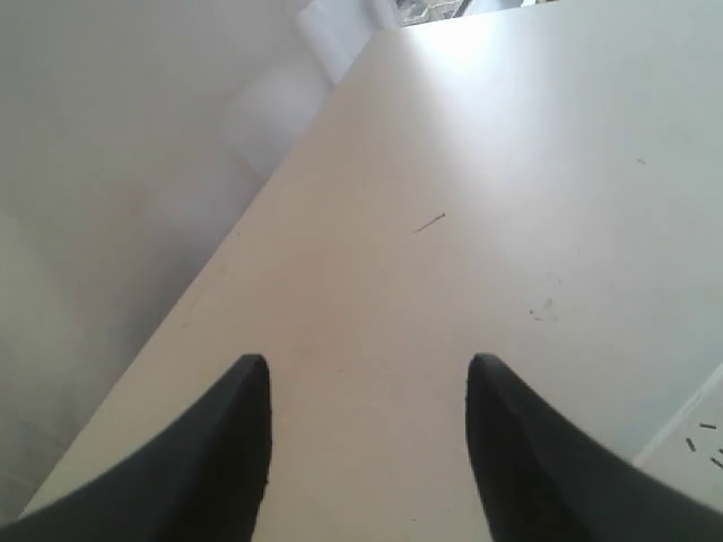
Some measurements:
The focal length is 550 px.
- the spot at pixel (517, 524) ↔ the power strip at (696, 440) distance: 26 centimetres.
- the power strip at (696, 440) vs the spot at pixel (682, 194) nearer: The power strip at (696, 440).
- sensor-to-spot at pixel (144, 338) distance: 64 centimetres.
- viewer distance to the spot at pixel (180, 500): 7 centimetres.
